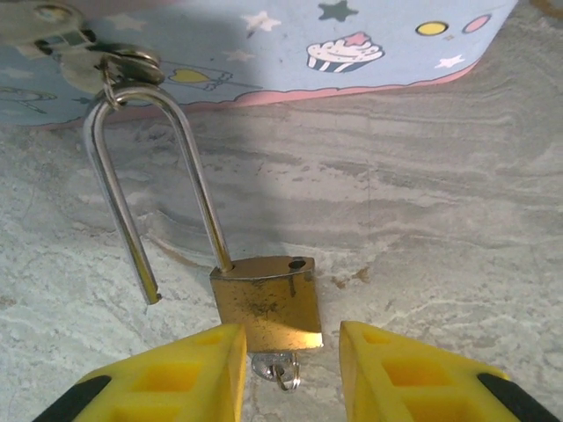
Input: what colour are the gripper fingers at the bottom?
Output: Yellow with black tips
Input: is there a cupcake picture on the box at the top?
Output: Yes, there's a cupcake printed on it.
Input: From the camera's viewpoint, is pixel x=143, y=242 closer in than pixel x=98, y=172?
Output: No.
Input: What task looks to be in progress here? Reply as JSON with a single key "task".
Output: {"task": "handling an open padlock attached to a box latch"}
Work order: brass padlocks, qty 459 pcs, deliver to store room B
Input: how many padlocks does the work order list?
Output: The work order lists 459 pcs.
